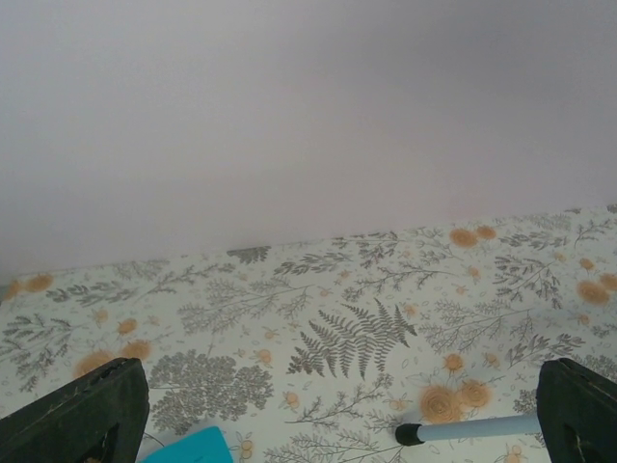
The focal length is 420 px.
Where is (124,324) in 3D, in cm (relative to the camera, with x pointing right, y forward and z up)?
(-21.1, 49.4, -10.7)

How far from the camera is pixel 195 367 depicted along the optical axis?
455 mm

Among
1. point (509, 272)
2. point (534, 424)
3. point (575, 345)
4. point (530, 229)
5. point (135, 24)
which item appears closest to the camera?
point (534, 424)

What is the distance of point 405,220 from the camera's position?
60.2 cm

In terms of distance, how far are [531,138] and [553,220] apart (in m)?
0.17

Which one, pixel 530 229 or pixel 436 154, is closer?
pixel 436 154

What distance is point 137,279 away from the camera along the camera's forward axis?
21.40 inches

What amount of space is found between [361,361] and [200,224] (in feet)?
0.86

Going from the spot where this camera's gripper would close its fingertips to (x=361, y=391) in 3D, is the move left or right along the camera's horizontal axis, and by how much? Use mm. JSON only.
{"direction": "right", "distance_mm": 47}

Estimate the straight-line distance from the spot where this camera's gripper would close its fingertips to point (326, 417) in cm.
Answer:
35.3

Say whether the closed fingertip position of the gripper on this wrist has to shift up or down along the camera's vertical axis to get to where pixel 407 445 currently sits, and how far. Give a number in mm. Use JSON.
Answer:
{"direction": "down", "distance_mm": 166}

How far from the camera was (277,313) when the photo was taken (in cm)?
50.4

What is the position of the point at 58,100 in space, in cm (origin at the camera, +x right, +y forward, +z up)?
(-23.8, 41.1, 12.5)

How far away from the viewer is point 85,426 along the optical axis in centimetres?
7.7

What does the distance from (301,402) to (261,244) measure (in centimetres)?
23.1

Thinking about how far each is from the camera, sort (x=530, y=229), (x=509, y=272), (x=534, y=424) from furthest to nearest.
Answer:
(x=530, y=229) > (x=509, y=272) > (x=534, y=424)

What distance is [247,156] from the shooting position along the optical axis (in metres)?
0.49

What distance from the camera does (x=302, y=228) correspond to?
57.7 cm

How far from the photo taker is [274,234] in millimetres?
577

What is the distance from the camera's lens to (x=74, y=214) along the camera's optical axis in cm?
50.2

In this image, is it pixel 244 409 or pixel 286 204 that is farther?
pixel 286 204

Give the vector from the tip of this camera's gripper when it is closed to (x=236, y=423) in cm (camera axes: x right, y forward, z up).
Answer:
(-7.7, 31.5, -15.3)

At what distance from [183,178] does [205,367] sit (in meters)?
0.21

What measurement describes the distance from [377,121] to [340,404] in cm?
31.4

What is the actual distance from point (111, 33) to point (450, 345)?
0.47 m

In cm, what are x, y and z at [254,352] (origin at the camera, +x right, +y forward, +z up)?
(-5.9, 46.7, -13.4)

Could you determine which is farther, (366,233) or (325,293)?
(366,233)
